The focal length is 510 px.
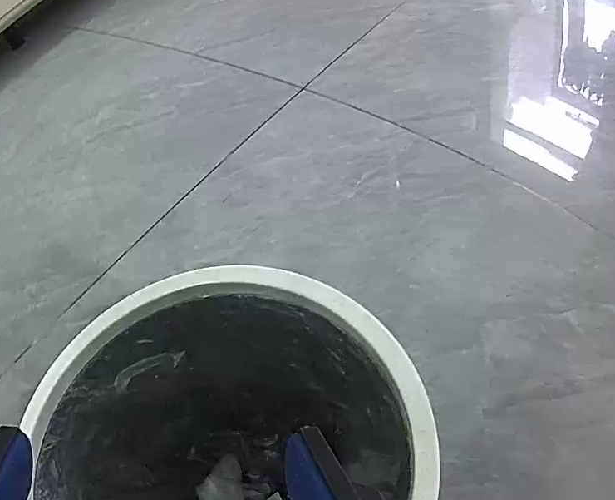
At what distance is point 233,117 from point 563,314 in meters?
0.592

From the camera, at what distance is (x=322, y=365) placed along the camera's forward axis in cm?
35.5

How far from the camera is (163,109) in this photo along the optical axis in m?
0.900

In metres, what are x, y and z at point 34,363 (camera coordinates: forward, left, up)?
(0.617, 0.371, -0.155)

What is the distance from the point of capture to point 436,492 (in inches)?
8.94

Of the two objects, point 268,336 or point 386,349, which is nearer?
point 386,349

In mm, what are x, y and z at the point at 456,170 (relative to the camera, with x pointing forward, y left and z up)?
(697, -214, 113)

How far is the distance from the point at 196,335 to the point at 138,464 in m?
0.119

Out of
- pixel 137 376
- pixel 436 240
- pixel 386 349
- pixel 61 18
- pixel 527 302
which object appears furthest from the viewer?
pixel 61 18

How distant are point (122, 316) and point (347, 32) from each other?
0.808m

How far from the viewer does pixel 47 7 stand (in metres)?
1.424

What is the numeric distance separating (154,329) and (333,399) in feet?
0.489

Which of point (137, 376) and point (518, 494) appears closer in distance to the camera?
point (137, 376)

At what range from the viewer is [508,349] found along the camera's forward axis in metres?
0.536

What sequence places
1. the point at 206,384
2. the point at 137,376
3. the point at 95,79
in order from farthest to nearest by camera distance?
the point at 95,79 → the point at 206,384 → the point at 137,376

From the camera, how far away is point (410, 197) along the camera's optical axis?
68.0 centimetres

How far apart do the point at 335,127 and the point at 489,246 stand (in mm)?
306

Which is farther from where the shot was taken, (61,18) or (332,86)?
(61,18)

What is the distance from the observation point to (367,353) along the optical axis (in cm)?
28.4

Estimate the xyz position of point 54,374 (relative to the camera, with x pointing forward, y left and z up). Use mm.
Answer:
(293, 161, -80)

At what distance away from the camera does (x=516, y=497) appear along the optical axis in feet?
1.454

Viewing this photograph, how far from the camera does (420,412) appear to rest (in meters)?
0.252

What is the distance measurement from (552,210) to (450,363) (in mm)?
266
